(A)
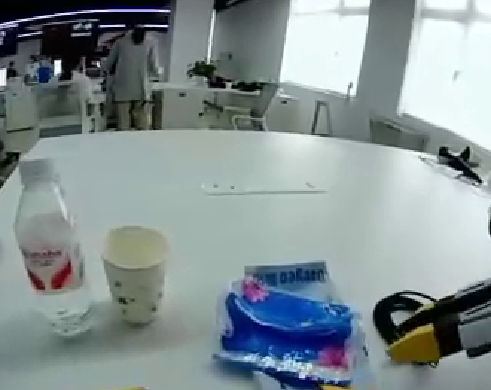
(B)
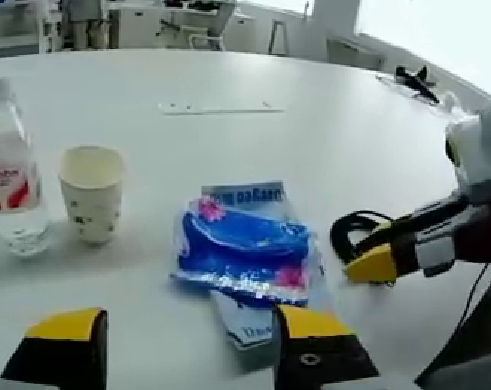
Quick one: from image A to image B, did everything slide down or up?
Up.
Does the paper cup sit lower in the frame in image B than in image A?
No.
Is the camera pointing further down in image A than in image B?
No.
